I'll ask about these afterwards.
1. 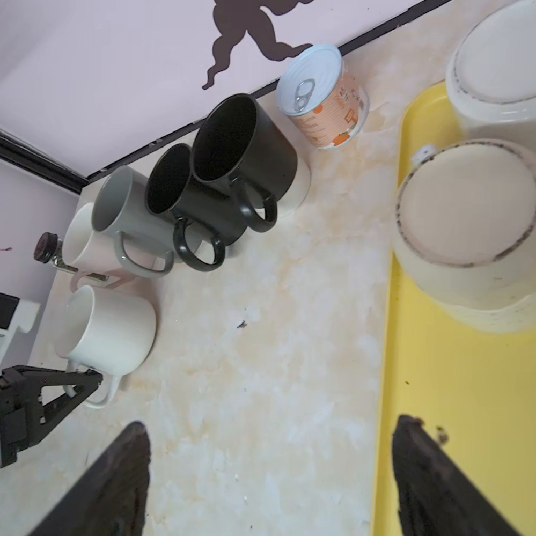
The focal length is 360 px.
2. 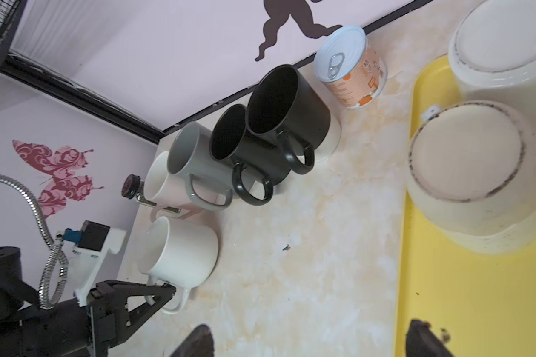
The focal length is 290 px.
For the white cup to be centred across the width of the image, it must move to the right.
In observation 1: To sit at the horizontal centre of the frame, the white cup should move right.
